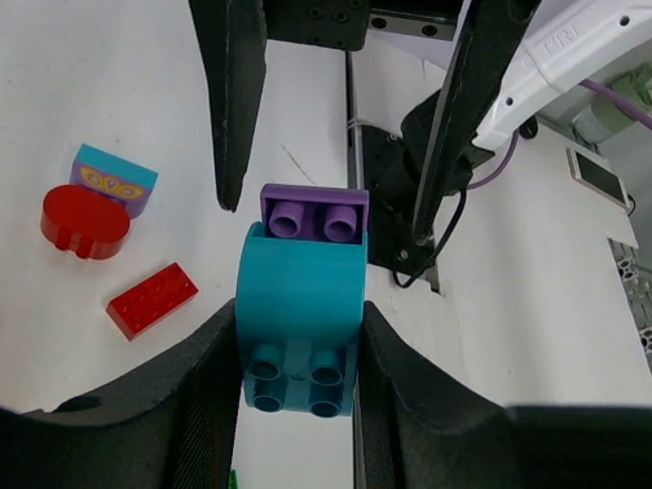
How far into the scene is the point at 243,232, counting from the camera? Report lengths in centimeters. Approximately 48.5 cm
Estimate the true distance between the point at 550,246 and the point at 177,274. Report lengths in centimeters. Approximately 57.3 cm
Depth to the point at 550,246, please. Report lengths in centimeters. Approximately 75.6 cm
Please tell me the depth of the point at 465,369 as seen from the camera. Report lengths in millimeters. Approximately 560 mm
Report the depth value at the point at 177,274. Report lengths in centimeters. Approximately 40.7 cm
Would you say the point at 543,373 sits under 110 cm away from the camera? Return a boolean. True
